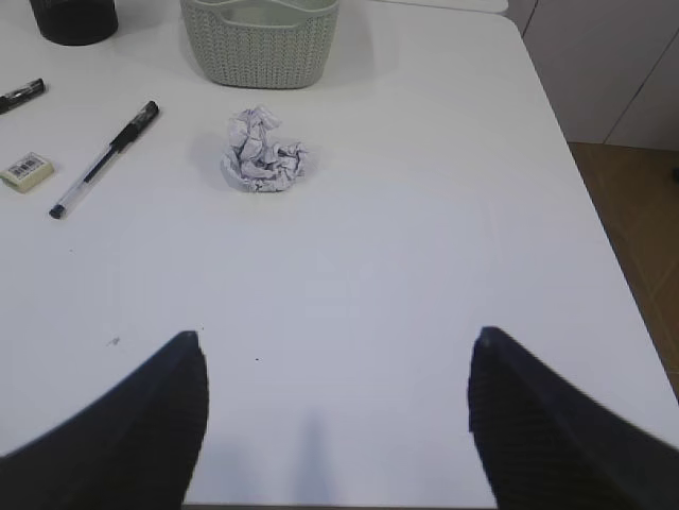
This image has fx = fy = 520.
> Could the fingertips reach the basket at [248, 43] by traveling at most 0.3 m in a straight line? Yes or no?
no
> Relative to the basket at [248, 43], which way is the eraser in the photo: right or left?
left
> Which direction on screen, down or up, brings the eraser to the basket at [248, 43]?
up
